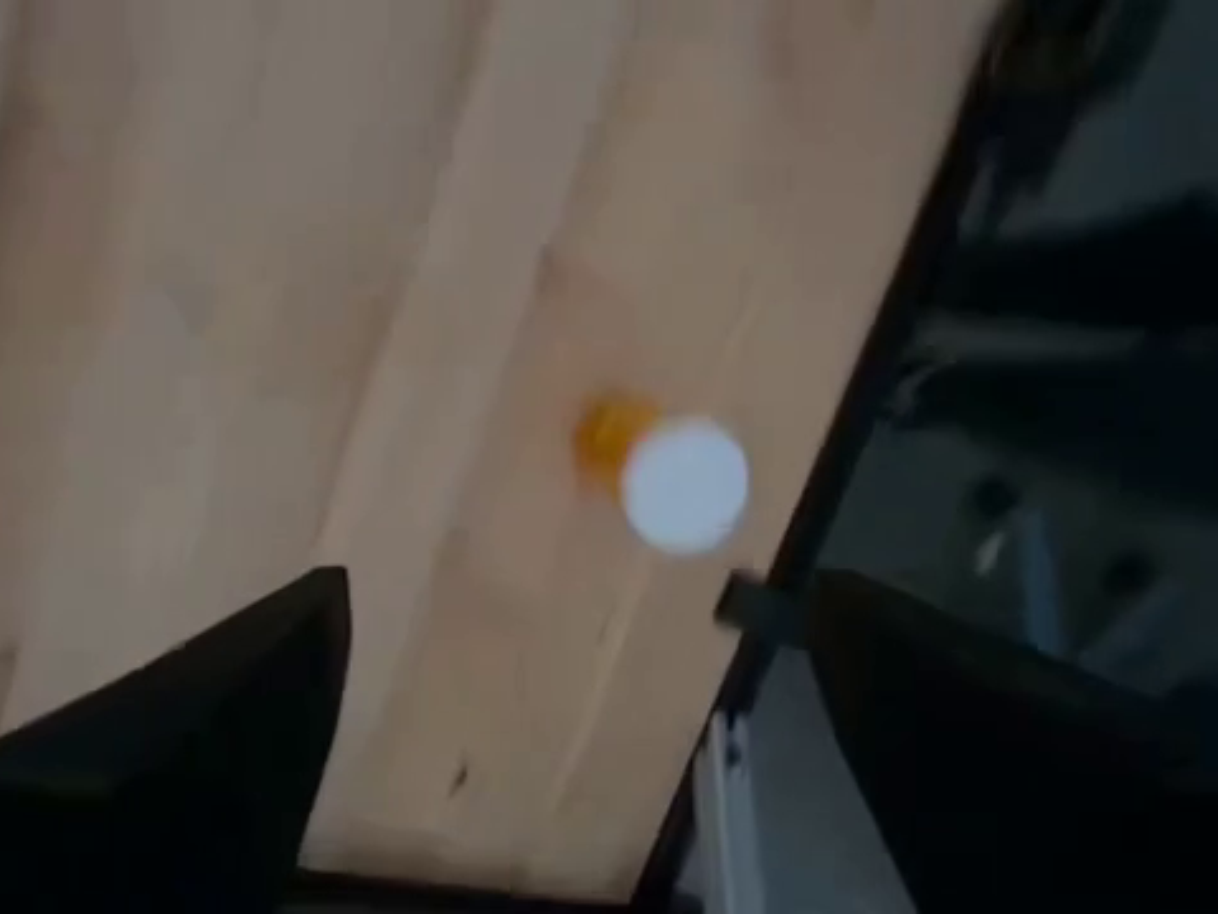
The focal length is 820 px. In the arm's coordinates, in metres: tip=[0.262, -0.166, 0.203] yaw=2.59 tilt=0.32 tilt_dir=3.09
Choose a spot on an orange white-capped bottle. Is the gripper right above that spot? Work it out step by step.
Orange white-capped bottle: pixel (666, 458)
Where the gripper would land: (387, 409)
Error right in the picture ≈ 0.083 m
Error up in the picture ≈ -0.011 m
Picture right, in the arm's axes = (cos(yaw), sin(yaw)) = (cos(2.59), sin(2.59)) = (-0.852, 0.524)
Picture up, in the arm's axes = (-sin(yaw), cos(yaw)) = (-0.524, -0.852)
Move = error right * picture right + error up * picture up = 0.083 * (-0.852, 0.524) + (-0.011) * (-0.524, -0.852) = (-0.065, 0.053) m
Target = tip + move = (0.262, -0.166) + (-0.065, 0.053) = (0.197, -0.113) m
Length of the move = sqrt((-0.065)^2 + 0.053^2) = 0.084 m
Lined up (within 0.02 m)? 0.084 >= 0.02, so no
